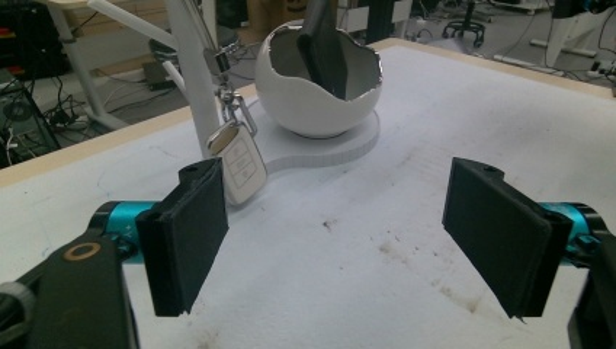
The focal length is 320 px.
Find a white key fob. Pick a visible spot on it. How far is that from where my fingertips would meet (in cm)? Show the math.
Where the fingertips would meet: pixel (335, 195), depth ≈ 11.4 cm
White key fob: pixel (231, 146), depth ≈ 26.0 cm
Forward = object depth - fingertip depth = 26.0 - 11.4 = 14.6 cm
Right of the fingertips ≈ -7.3 cm
Down from the fingertips ≈ -3.1 cm
Total distance = sqrt(forward^2 + right^2 + down^2) = sqrt(14.6^2 + (-7.3)^2 + (-3.1)^2) = 16.6 cm
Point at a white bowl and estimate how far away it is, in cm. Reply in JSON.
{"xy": [320, 115], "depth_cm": 30.3}
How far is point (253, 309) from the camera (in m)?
0.208
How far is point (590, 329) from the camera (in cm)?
6.4
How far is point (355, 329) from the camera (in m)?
0.198
